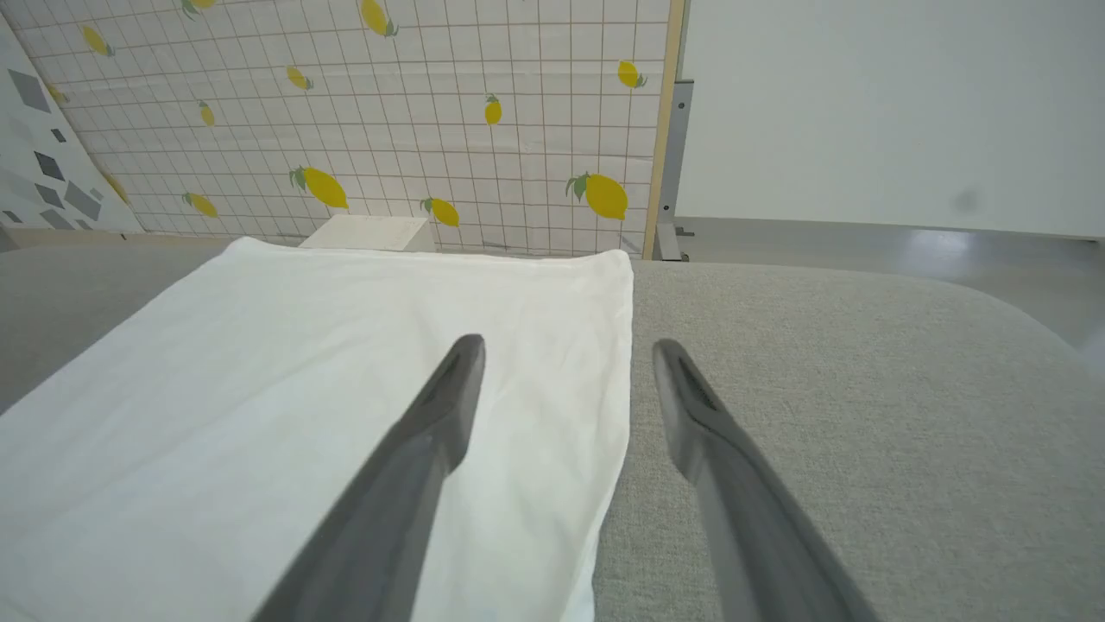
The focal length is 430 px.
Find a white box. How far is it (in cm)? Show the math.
Position in the image: (350, 231)
Edge pixels: (316, 230), (431, 234)
Size in pixels = sqrt((431 - 316)**2 + (234 - 230)**2) = 115 px
True size ~ 24.2 cm
Depth = focal length * true size / size in pixels = 430 * 24.2 / 115 = 90.5 cm
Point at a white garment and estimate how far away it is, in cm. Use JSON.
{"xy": [186, 447], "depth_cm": 21.4}
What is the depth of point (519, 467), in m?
0.20
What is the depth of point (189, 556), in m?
0.17
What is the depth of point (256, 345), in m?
0.27
